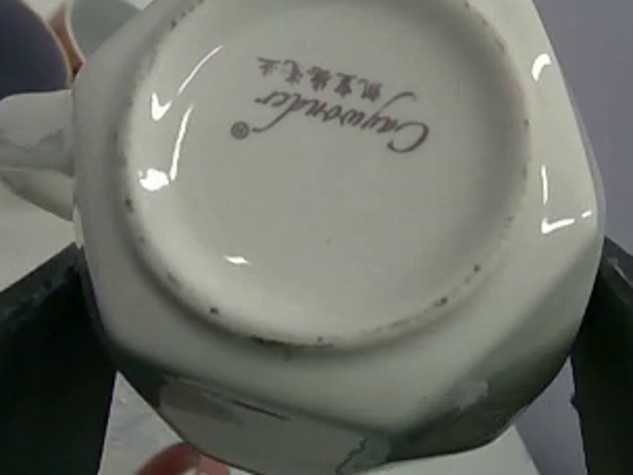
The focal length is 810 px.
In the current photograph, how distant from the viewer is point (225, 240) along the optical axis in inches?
4.10

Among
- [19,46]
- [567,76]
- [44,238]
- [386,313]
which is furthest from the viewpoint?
[567,76]

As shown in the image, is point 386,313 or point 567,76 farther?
point 567,76

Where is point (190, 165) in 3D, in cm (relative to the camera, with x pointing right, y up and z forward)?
(-1.6, 0.9, 10.7)

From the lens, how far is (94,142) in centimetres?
11.0

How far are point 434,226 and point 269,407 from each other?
0.03 meters

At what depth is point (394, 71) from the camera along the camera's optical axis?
10.6 cm

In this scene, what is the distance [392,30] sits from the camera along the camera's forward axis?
0.351 ft

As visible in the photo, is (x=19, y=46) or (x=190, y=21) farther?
(x=19, y=46)

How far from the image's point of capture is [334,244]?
0.338 ft

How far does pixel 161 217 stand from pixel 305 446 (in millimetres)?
37

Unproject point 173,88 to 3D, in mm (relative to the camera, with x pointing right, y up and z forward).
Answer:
(-19, 20, 108)

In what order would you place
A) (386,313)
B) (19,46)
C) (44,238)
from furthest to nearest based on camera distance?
(44,238), (19,46), (386,313)

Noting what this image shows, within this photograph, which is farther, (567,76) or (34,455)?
(567,76)

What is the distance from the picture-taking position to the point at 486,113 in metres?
0.10

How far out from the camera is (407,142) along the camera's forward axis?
10.5 centimetres

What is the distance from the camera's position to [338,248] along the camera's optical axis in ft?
0.34

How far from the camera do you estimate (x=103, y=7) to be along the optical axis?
0.47 metres

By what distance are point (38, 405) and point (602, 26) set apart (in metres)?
0.75

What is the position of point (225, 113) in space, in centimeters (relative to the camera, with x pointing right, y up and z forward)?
(-1.2, 1.6, 10.7)

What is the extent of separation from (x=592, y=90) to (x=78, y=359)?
72.8 cm

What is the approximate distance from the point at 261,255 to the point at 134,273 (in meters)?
0.02
